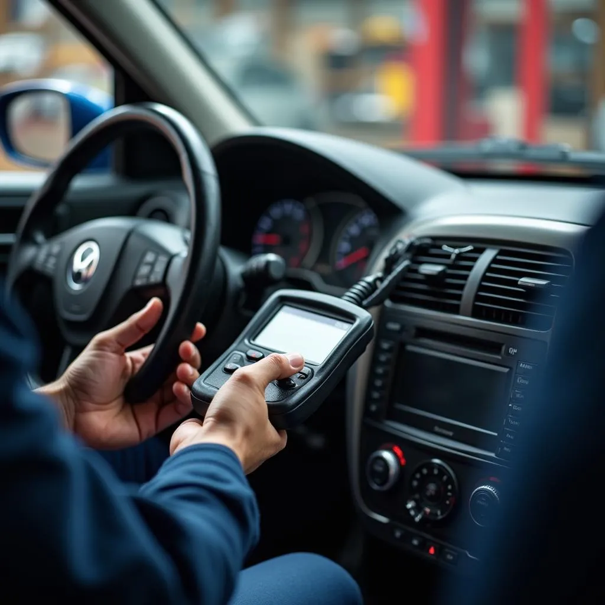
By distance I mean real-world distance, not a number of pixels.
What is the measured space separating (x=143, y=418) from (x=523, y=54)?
3075mm

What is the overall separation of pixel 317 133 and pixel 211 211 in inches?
22.0

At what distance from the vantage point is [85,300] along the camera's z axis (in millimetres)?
1365

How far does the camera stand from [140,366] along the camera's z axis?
1.17 m

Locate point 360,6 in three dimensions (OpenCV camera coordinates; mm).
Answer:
(362, -1862, 5109)

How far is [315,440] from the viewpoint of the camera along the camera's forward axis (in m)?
1.70

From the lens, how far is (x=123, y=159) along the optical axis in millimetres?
2082

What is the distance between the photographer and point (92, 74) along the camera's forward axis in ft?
9.70

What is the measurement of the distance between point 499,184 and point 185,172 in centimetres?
77

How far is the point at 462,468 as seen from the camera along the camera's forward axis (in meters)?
1.20

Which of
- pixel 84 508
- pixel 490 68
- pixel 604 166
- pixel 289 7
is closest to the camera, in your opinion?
pixel 84 508

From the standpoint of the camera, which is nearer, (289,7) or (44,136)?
(44,136)

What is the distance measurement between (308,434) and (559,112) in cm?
248

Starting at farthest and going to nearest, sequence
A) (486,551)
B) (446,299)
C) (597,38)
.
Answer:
(597,38) → (446,299) → (486,551)

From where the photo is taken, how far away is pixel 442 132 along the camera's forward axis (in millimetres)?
3684

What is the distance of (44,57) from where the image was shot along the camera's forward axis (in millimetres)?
2887

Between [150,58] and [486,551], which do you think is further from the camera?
[150,58]

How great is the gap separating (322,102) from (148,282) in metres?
5.72

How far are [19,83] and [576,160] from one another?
1375 mm

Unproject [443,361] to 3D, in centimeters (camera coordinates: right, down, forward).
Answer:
(22, 9, 126)

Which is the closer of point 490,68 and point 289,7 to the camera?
point 490,68

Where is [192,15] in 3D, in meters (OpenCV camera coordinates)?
(-0.75, -1.96, 5.54)

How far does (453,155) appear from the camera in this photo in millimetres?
1852
